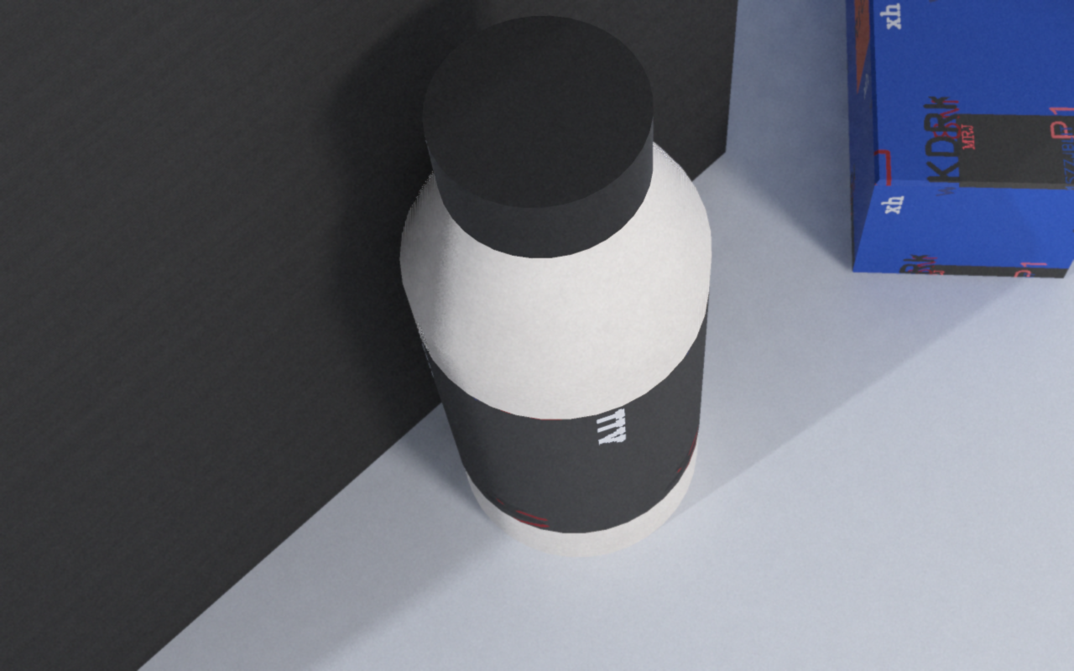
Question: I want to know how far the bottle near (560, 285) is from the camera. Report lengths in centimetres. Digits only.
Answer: 19.5

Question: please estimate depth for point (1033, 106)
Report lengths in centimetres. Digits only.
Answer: 27.6

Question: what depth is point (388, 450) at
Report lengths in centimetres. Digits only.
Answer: 29.3

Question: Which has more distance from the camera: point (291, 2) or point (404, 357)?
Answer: point (404, 357)

